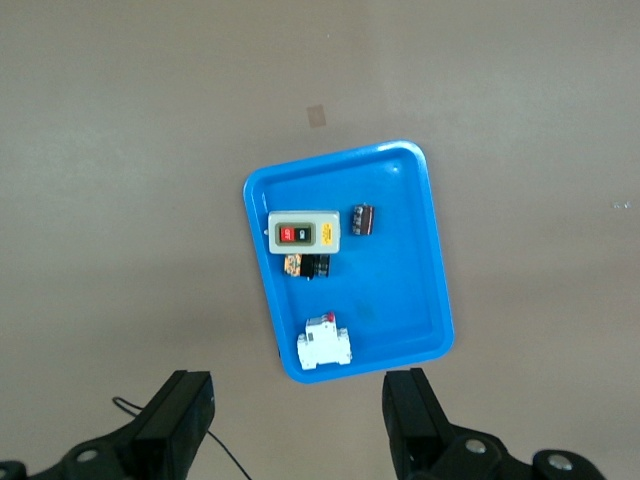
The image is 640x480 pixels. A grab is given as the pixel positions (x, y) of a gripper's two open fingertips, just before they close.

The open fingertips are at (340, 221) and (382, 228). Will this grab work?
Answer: No

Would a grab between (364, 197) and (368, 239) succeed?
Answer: Yes

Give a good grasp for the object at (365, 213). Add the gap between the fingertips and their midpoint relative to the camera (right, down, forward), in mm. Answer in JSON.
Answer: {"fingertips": [[353, 197], [370, 240]], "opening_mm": 68, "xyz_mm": [58, -37, 577]}

